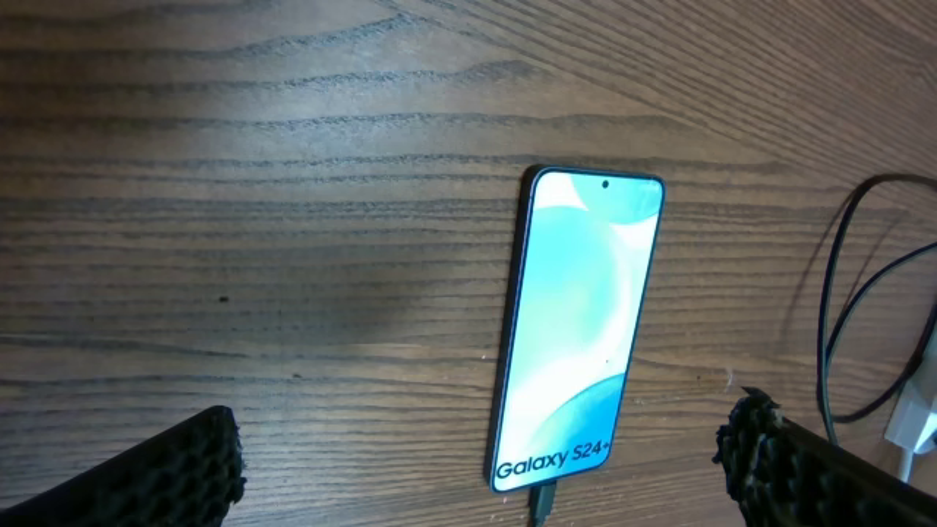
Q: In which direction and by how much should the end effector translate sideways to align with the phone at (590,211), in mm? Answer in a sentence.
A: Taken left-right from the claw, the phone at (590,211) is located 53 mm to the right.
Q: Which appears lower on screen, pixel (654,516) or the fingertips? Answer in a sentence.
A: In the image, pixel (654,516) appears lower than the fingertips.
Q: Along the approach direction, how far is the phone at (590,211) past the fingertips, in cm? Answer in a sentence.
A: The forward distance from the fingertips along the tool axis to the phone at (590,211) is 12.4 cm.
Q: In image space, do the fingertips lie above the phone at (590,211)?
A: No.
